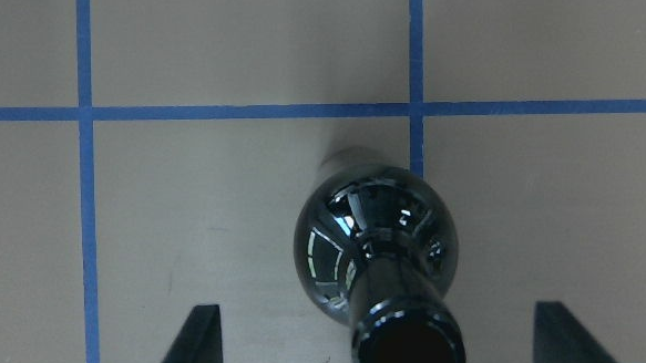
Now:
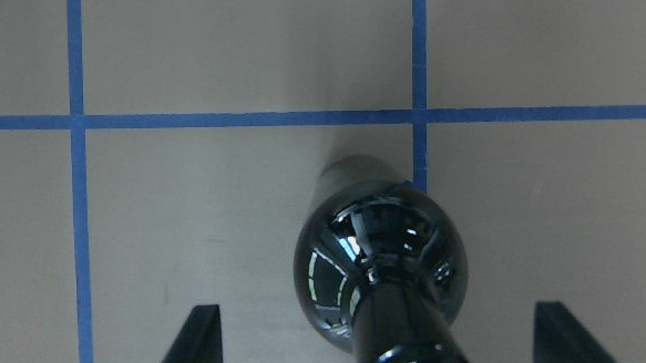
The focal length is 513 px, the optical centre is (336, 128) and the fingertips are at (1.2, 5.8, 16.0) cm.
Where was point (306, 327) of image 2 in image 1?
[306, 311]
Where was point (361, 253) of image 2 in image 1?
[356, 228]
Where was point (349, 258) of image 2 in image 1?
[345, 234]
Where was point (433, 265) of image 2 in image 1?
[426, 243]
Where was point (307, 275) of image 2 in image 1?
[306, 253]
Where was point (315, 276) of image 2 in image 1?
[314, 254]
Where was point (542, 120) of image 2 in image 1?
[536, 113]
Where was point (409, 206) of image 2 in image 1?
[404, 188]
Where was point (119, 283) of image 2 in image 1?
[124, 270]
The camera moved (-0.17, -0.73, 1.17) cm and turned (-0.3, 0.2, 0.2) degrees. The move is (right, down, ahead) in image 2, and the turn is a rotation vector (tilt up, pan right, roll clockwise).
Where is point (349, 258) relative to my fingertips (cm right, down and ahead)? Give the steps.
Same point in image 1: (345, 234)
Lens distortion: small
Corrected for the turn = (345, 234) rotated by (0.3, -0.2, -0.2) degrees = (344, 231)
Shift in y = 231 - 258 = -27 px
Pixels from centre = 231 - 128 = 103 px
Depth = (focal length · move down - pixels from centre · move ahead) / shift = (513 · (-0.73) - 103 · 1.17) / (-27) = (-374.49 - 120.51) / (-27) = -495 / (-27) = 18.3 cm
Right of the camera = (x - centre x) · depth / focal length = (349 - 336) · 18.3 / 513 = 0.5 cm
Down from the camera = (y - centre y) · depth / focal length = (258 - 128) · 18.3 / 513 = 4.6 cm
From the fingertips = (right, down, depth) - fingertips = (0.5, 4.6, 18.3) - (1.2, 5.8, 16.0) = (-0.7, -1.2, 2.3) cm
Between the fingers? no
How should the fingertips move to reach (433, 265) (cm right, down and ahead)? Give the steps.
Same point in image 1: (426, 243)
Lens distortion: small
Corrected for the turn = (426, 243) rotated by (0.3, -0.2, -0.2) degrees = (424, 240)
Shift in y = 240 - 265 = -25 px
Pixels from centre = 240 - 128 = 112 px
Depth = (focal length · move down - pixels from centre · move ahead) / shift = (513 · (-0.73) - 112 · 1.17) / (-25) = (-374.49 - 131.04) / (-25) = -505.53 / (-25) = 20.2 cm
Right of the camera = (x - centre x) · depth / focal length = (433 - 336) · 20.2 / 513 = 3.8 cm
Down from the camera = (y - centre y) · depth / focal length = (265 - 128) · 20.2 / 513 = 5.4 cm
From the fingertips = (right, down, depth) - fingertips = (3.8, 5.4, 20.2) - (1.2, 5.8, 16.0) = (2.6, -0.4, 4.2) cm
Between the fingers? no
